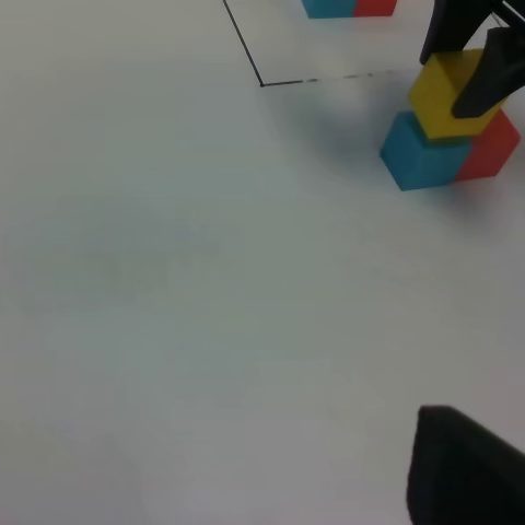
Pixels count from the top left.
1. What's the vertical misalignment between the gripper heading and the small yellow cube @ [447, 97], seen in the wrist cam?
1.1 centimeters up
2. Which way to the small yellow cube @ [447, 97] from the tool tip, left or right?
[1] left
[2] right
2
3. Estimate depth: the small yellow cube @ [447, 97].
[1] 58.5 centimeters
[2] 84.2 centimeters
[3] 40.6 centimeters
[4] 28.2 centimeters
3
